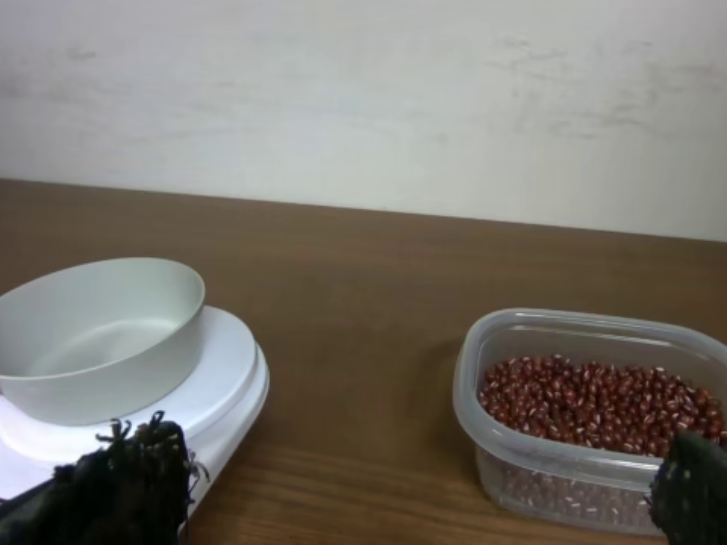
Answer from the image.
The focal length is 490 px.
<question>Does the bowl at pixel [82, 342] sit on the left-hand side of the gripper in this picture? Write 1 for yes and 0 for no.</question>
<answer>1</answer>
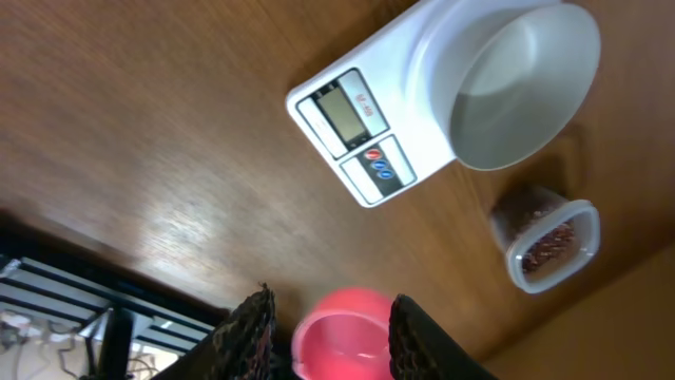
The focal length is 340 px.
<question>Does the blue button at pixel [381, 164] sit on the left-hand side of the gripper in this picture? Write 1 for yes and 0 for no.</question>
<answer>0</answer>
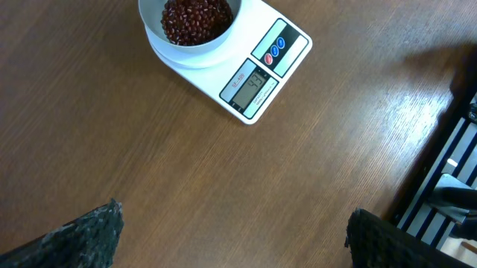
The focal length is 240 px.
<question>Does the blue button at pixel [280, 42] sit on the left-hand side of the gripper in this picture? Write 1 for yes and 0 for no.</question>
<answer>0</answer>
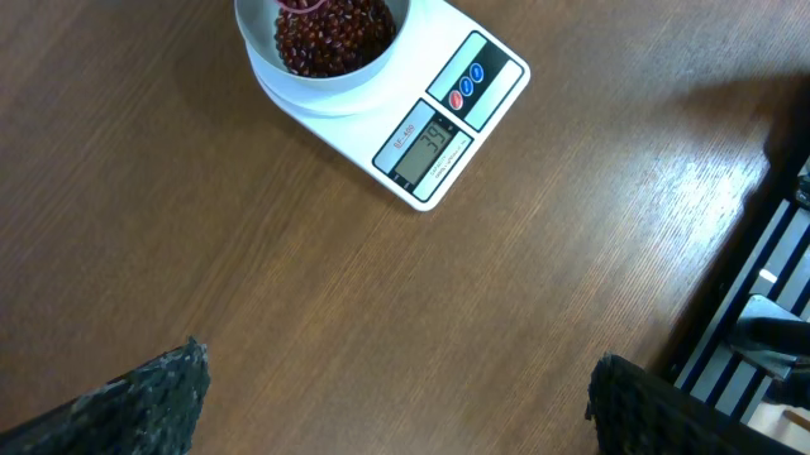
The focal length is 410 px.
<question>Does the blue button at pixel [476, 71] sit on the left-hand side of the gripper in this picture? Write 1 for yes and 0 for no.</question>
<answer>0</answer>
